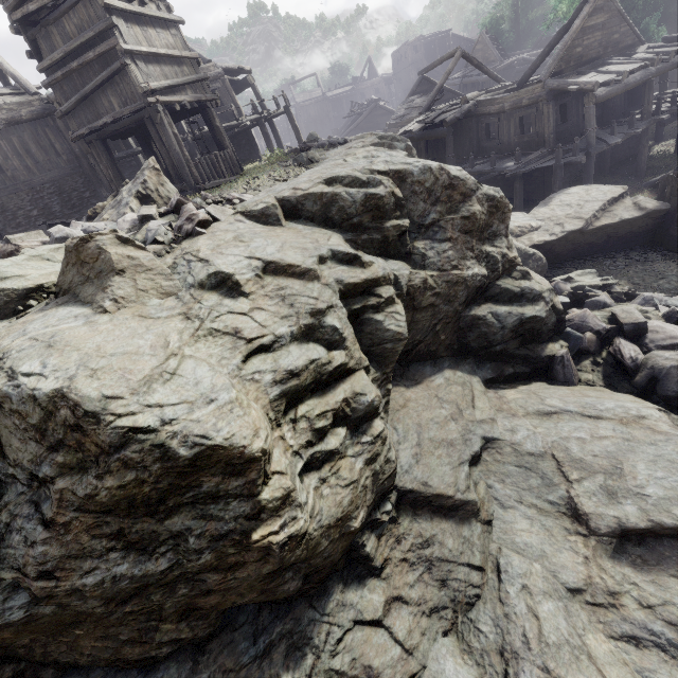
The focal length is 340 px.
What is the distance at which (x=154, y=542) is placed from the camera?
119 inches

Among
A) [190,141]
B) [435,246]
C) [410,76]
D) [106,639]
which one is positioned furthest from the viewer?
[410,76]

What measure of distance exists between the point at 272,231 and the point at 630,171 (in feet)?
79.1

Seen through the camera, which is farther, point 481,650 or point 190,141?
point 190,141

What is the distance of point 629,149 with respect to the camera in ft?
70.9

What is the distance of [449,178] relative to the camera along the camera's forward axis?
758 cm

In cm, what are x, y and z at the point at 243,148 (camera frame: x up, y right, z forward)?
(1248, -629, 2225)

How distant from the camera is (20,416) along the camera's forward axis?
9.17ft

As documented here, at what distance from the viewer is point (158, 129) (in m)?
11.0

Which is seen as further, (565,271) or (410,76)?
(410,76)

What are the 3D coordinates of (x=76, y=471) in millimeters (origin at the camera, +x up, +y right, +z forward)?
(-1123, -2215, 2863)

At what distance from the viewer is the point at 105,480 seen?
267cm

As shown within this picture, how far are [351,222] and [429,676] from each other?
705cm

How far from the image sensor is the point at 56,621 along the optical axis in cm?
307

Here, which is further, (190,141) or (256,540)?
(190,141)

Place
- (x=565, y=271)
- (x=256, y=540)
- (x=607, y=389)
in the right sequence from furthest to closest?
1. (x=565, y=271)
2. (x=607, y=389)
3. (x=256, y=540)

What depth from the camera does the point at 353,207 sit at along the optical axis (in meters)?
6.54

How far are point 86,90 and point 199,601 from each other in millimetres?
14248

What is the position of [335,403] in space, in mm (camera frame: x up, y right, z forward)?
(-815, -47, 4312)

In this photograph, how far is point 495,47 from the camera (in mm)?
40344

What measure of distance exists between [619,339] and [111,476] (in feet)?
34.6

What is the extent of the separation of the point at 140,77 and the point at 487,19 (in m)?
60.9

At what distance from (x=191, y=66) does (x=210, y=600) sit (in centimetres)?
1587
